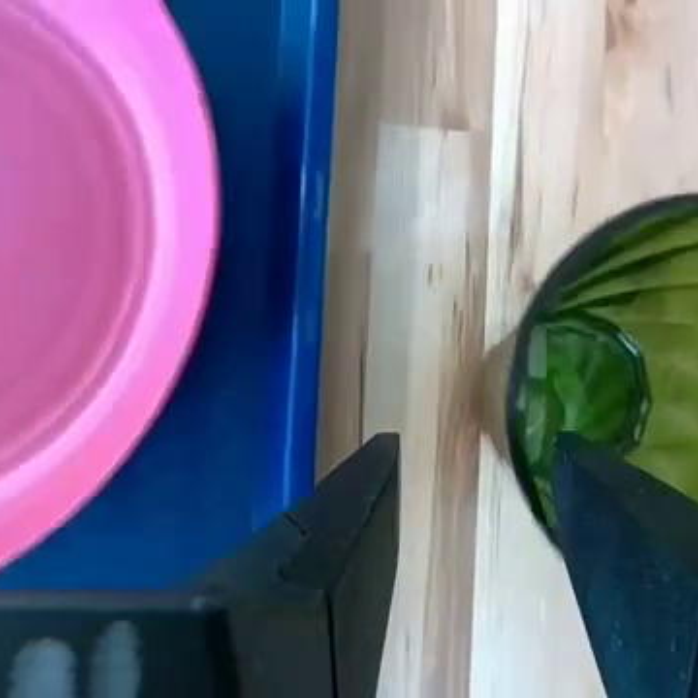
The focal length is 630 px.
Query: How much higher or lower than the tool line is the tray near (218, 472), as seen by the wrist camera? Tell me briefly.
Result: Around 2.4 in down, I think.
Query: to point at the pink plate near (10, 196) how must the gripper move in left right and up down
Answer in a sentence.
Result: It needs 6.1 in to the left and 1.3 in up.
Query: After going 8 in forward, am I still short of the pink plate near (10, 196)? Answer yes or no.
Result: No
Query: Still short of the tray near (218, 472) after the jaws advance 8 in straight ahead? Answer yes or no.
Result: No
